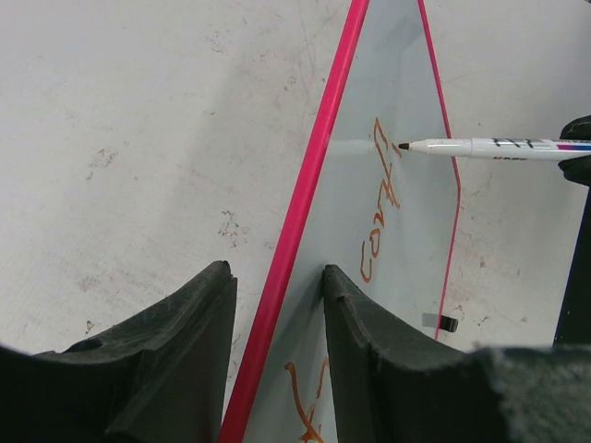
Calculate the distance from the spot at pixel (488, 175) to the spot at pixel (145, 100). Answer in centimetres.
38.5 cm.
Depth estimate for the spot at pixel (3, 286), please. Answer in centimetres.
34.5 cm.
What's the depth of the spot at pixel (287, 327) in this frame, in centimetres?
12.6 cm.
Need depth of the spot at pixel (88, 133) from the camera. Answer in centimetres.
39.5 cm.
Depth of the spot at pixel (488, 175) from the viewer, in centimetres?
45.4 cm.
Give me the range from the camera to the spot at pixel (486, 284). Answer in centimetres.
41.7 cm.
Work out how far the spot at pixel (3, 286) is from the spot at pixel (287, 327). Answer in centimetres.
33.7 cm.
